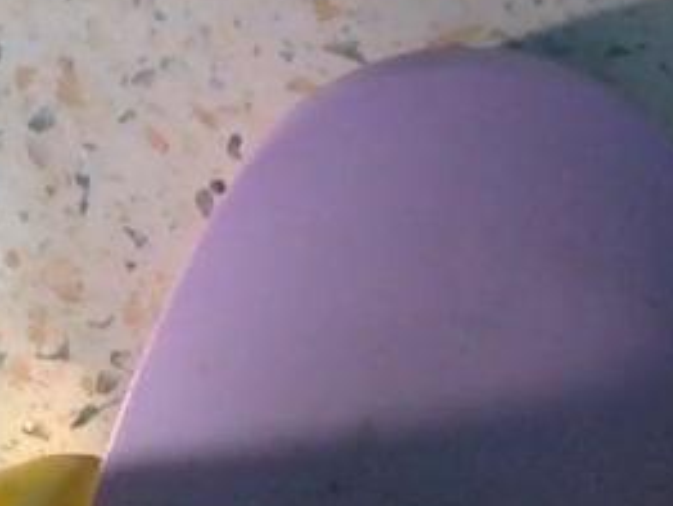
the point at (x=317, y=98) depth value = 80 mm
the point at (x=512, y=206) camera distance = 73 mm
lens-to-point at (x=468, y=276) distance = 74 mm
